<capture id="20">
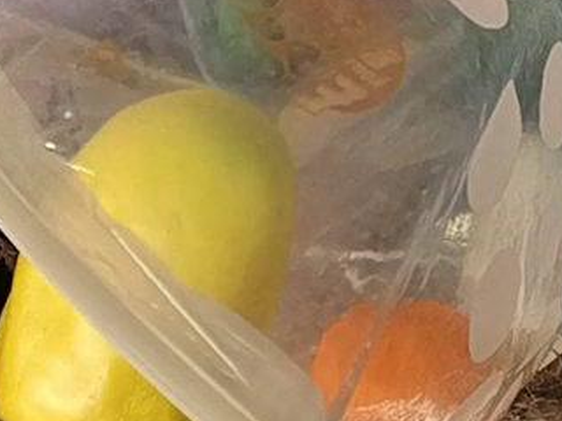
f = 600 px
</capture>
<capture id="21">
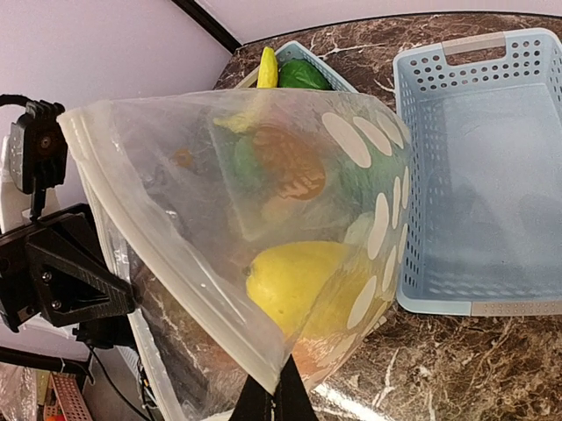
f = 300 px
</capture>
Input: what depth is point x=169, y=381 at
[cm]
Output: approx. 15.4 centimetres
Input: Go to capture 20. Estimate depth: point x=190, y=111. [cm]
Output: approx. 8.9 centimetres
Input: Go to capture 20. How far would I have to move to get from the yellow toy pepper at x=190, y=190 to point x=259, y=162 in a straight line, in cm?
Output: approx. 1.3 centimetres
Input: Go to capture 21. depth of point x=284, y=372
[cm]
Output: approx. 7.7 centimetres
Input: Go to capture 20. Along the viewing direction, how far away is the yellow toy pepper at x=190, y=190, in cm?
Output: approx. 8.5 centimetres
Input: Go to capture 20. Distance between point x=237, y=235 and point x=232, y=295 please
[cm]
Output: approx. 0.9 centimetres
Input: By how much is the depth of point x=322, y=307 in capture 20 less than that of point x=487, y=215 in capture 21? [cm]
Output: 16.7 centimetres
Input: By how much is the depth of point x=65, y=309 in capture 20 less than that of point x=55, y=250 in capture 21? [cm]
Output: 4.3 centimetres
